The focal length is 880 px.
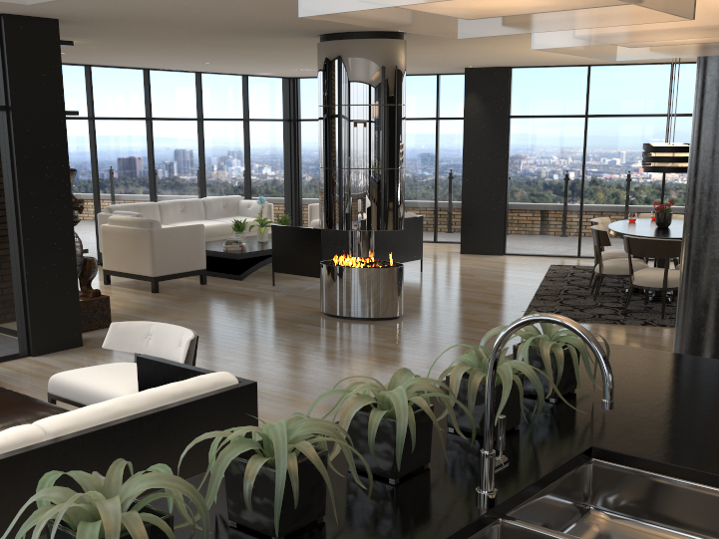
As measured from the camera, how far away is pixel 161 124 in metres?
13.2

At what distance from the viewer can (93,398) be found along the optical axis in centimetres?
492

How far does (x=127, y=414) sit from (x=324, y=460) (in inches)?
74.6

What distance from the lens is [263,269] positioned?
12.1 meters

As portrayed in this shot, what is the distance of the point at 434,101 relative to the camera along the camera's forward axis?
48.0ft

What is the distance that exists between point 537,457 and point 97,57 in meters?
10.0

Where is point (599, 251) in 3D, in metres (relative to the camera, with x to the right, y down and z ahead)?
(2.59, -0.19, 9.56)

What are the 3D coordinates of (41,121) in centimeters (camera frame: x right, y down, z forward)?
(-258, -120, 722)

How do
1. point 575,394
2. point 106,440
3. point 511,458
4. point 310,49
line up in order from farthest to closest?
1. point 310,49
2. point 106,440
3. point 575,394
4. point 511,458

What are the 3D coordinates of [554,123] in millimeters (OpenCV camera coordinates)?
(2820, -2103, 12961)

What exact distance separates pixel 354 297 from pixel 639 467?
21.8ft

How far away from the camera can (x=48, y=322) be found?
7403 millimetres

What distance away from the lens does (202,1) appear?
6.37 meters

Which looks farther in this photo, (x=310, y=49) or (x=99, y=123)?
(x=99, y=123)

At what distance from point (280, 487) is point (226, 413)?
2251mm

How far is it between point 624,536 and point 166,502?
1.09 metres

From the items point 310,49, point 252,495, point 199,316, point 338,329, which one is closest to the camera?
point 252,495

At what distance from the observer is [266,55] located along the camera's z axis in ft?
35.5

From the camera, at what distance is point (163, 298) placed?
9951 millimetres

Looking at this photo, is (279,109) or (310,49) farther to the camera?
(279,109)

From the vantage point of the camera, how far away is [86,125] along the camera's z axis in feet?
40.1

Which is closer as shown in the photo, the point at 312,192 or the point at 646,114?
the point at 646,114

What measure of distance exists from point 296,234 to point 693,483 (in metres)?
8.55
